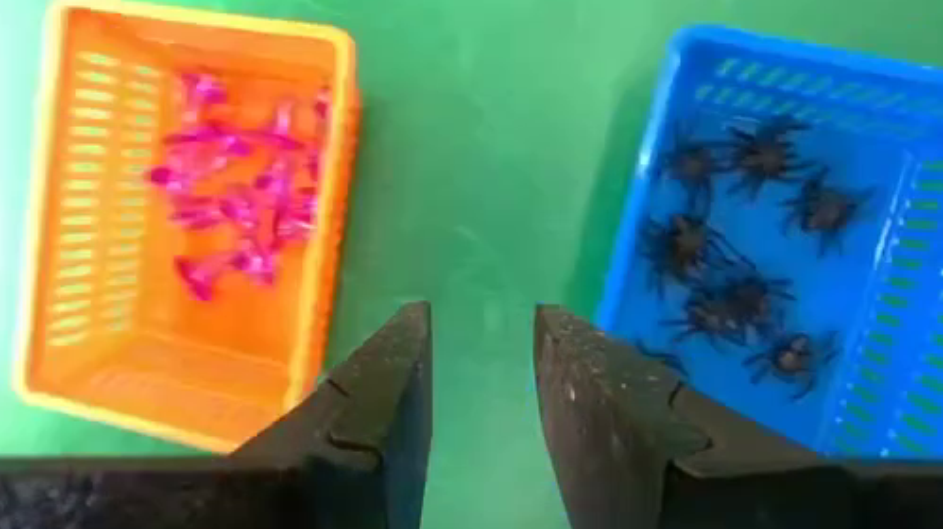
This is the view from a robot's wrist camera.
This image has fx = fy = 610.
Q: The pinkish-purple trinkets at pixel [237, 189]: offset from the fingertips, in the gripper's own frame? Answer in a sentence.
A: In the tool frame, the offset from the fingertips to the pinkish-purple trinkets at pixel [237, 189] is 9 cm left, 2 cm down and 16 cm forward.
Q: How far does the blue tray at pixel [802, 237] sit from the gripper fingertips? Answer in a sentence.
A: The straight-line distance between the gripper tips and the blue tray at pixel [802, 237] is 18 cm.
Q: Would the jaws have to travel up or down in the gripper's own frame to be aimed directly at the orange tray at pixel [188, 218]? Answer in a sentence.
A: For pointing at the orange tray at pixel [188, 218], the required vertical shift in the end effector's frame is down.
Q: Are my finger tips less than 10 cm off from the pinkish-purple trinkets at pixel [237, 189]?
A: No
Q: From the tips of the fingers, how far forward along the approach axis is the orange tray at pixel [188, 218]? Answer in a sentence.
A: The approach depth from the fingertips to the orange tray at pixel [188, 218] is about 16 cm.
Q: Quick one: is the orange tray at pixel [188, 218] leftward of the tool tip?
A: Yes
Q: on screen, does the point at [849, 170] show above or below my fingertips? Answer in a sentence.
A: The point at [849, 170] appears above the fingertips in the image.
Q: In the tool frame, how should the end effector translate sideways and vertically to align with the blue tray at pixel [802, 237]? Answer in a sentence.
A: To line the gripper up with the blue tray at pixel [802, 237] in its own frame, it should move 13 cm right and 3 cm down.
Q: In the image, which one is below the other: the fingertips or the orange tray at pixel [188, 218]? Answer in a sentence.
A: The fingertips appear below the orange tray at pixel [188, 218] in the image.
